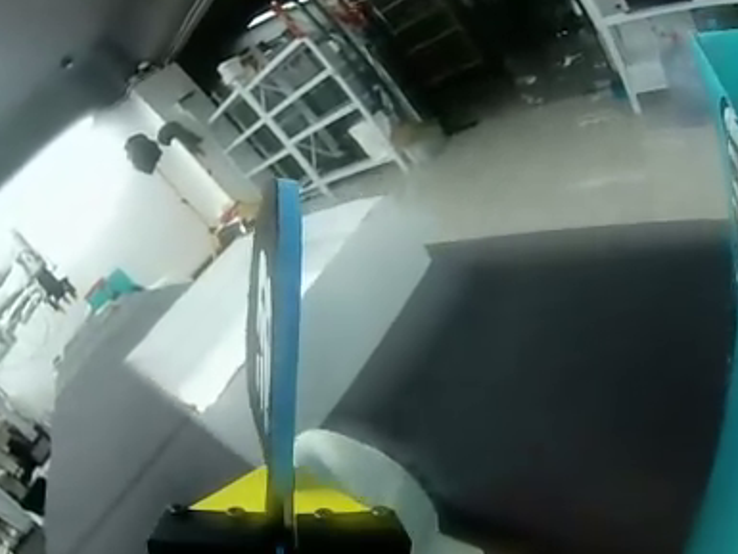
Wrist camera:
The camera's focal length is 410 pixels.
The depth of point <616, 443> is 189 mm.
Judging by eye, point <324, 349> is 354 mm from the camera.
The Euclidean distance from point <324, 349> to point <16, 405> measures 4320 mm.
